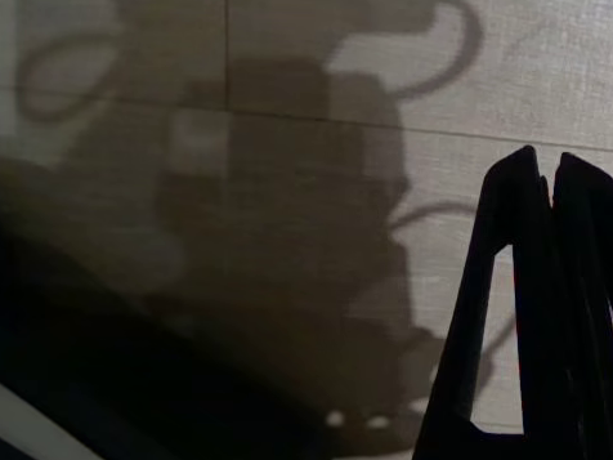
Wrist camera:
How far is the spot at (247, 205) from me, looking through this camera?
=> The depth of the spot at (247, 205) is 511 millimeters.
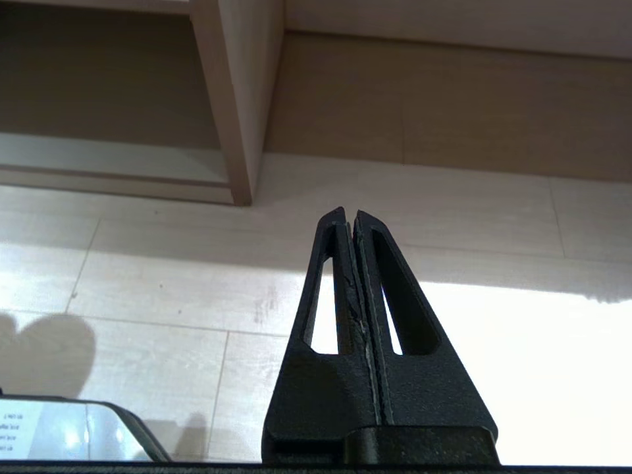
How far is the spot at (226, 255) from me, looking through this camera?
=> The depth of the spot at (226, 255) is 799 millimeters.
